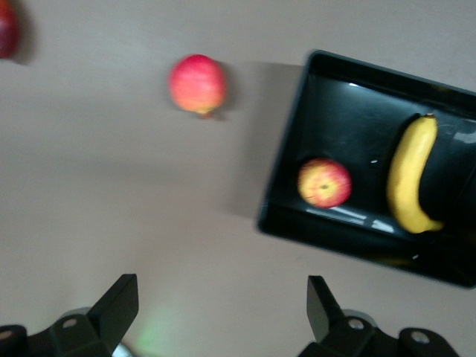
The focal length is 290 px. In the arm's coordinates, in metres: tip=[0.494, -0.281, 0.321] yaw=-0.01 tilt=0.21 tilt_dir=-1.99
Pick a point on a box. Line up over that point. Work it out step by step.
Box: at (350, 118)
Where the gripper would land: (250, 164)
Error right in the picture: about 0.154 m
Error up in the picture: about 0.074 m
Picture right, in the arm's axes = (cos(yaw), sin(yaw)) = (cos(-0.01), sin(-0.01)) = (1.000, -0.010)
Picture up, in the arm's axes = (-sin(yaw), cos(yaw)) = (0.010, 1.000)
Move = error right * picture right + error up * picture up = 0.154 * (1.000, -0.010) + 0.074 * (0.010, 1.000) = (0.155, 0.072) m
Target = tip + move = (0.494, -0.281) + (0.155, 0.072) = (0.649, -0.209) m
Length of the move = sqrt(0.155^2 + 0.072^2) = 0.171 m
Lined up already (within 0.02 m)? 0.171 >= 0.02, so no
